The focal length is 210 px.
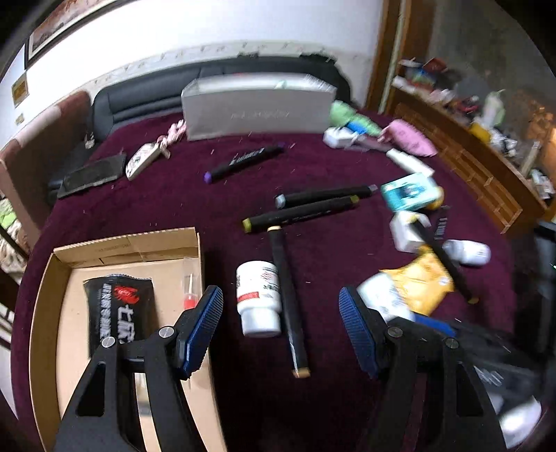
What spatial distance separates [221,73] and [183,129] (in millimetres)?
1006

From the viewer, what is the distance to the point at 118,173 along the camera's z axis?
0.899 feet

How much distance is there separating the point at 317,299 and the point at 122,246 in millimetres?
187

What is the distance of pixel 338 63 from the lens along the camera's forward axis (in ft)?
3.954

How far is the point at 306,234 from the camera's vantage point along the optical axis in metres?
0.229

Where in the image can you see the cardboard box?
(45, 296)

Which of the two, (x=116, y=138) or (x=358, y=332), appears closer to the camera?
(x=358, y=332)

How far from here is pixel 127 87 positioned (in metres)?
0.829

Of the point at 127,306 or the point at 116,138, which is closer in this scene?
the point at 127,306

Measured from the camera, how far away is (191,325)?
7.7 centimetres

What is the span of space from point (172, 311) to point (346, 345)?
14.9cm

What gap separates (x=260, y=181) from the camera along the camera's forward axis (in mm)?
282

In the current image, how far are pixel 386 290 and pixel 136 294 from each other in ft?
0.674

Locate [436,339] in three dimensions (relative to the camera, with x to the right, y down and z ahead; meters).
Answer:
(0.066, 0.044, 0.063)

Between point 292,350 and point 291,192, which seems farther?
point 291,192

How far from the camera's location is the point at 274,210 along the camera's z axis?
24.9cm

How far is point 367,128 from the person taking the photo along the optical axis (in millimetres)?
415

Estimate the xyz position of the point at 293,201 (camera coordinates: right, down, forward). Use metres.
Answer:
(0.016, -0.038, 0.243)
